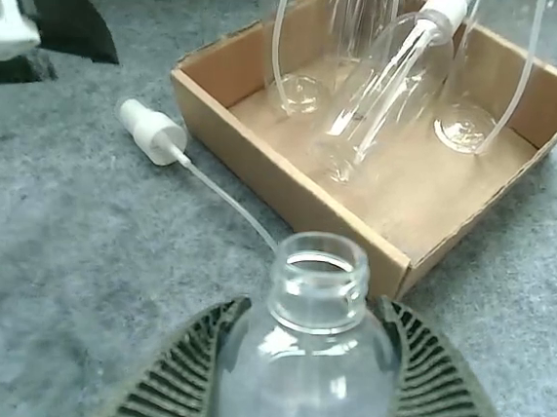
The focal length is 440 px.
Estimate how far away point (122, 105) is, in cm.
24.3
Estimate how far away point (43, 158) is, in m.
0.24
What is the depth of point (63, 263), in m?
0.21
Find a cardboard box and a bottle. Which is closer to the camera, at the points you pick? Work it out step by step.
Cardboard box: pixel (428, 204), depth: about 23.1 cm
Bottle: pixel (307, 360), depth: about 9.9 cm
Comparison: 9.9 < 23.1
Closer to the camera: bottle
